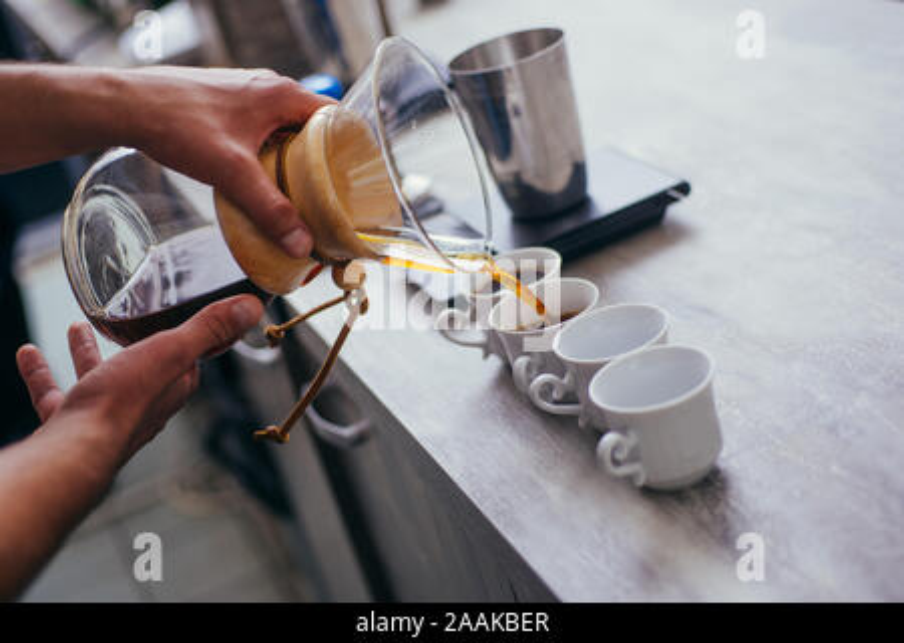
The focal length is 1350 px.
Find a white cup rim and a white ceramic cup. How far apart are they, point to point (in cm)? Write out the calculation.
White cup rim: at (659, 404), depth ~ 65.4 cm
White ceramic cup: at (657, 416), depth ~ 65.4 cm
Difference across the image ~ 0.6 cm
Depth difference = 65.4 - 65.4 = 0.0 cm
Total distance = sqrt(difference across the image**2 + depth difference**2) = sqrt(0.6**2 + 0.0**2) = 0.6 cm
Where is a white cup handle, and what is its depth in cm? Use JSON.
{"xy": [557, 394], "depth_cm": 73.9}
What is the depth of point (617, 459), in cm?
67.1
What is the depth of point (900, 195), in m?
0.85
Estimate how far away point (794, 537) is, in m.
0.63
